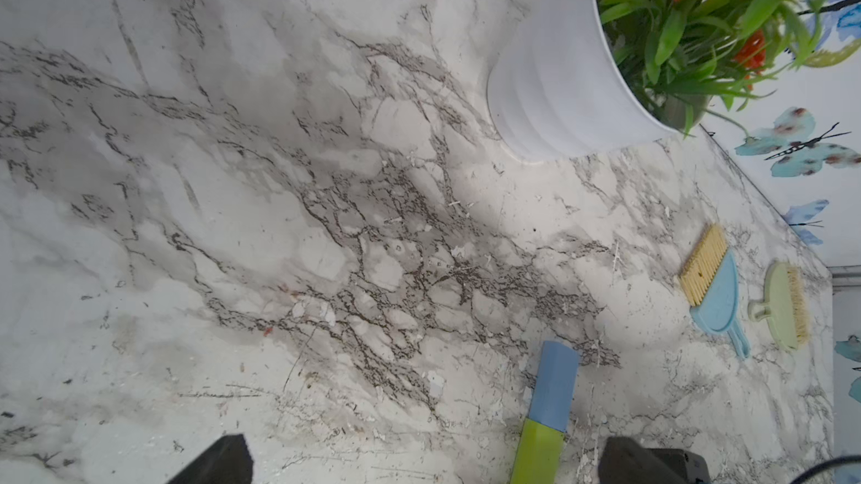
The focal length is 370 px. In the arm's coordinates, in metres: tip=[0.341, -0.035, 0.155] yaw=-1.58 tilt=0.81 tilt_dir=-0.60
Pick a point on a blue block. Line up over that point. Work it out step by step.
Blue block: at (558, 364)
Spot straight below the gripper: (299, 374)
Offset right in the picture ~ 0.197 m
Offset up in the picture ~ -0.005 m (as if seen from straight overhead; perspective puts the point's pixel above the landing spot)
Picture right, in the arm's axes = (cos(yaw), sin(yaw)) = (cos(-1.58), sin(-1.58)) = (-0.009, -1.000)
Picture up, in the arm's axes = (-sin(yaw), cos(yaw)) = (1.000, -0.009)
Move = offset right * picture right + offset up * picture up = 0.197 * (-0.009, -1.000) + (-0.005) * (1.000, -0.009) = (-0.007, -0.197) m
Goal = tip + move = (0.341, -0.035) + (-0.007, -0.197) = (0.334, -0.232) m
Distance to move = sqrt((-0.007)**2 + (-0.197)**2) = 0.197 m
Lined up before moving (within 0.02 m)? 0.197 >= 0.02, so no
